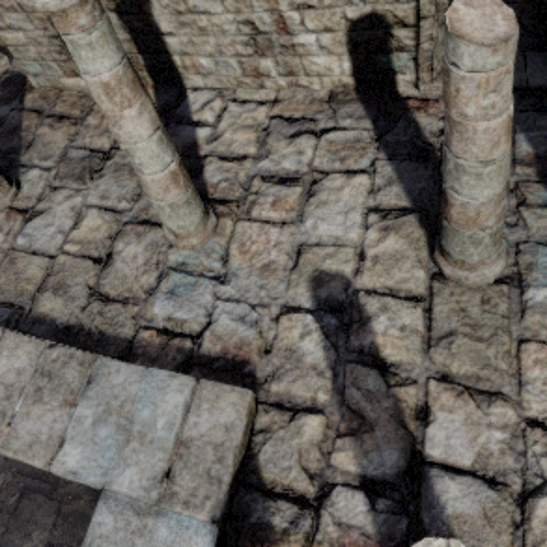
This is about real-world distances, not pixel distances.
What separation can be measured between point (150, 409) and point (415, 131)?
4.95m

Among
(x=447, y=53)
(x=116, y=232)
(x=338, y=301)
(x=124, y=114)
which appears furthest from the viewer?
(x=116, y=232)

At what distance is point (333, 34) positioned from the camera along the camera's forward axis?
8079 millimetres

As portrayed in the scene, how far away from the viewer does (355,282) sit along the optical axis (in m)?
7.24

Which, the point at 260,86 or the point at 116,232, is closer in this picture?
the point at 116,232

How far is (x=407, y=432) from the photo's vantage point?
637 centimetres

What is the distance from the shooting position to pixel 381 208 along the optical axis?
25.3 feet

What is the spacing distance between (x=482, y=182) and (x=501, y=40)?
1.50 m

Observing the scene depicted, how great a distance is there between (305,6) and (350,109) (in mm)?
1696

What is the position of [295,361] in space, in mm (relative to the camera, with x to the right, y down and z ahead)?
(209, 882, 6906)

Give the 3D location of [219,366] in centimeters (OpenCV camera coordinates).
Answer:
(-64, 98, 704)

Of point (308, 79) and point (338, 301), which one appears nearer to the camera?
point (338, 301)

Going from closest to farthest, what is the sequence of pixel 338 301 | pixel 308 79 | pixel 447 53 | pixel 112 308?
1. pixel 447 53
2. pixel 338 301
3. pixel 112 308
4. pixel 308 79

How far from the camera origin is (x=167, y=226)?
303 inches

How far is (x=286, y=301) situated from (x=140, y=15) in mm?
4899

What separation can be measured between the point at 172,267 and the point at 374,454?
3.23 metres

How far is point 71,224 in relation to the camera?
8564 millimetres

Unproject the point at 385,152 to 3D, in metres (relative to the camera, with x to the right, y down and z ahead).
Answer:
(1.50, -1.69, 8.16)

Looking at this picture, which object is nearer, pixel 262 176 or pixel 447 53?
pixel 447 53

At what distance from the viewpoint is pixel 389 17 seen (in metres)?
7.64

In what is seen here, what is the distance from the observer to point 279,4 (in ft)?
25.6

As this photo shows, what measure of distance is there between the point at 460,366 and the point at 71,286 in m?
4.81

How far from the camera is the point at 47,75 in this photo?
391 inches
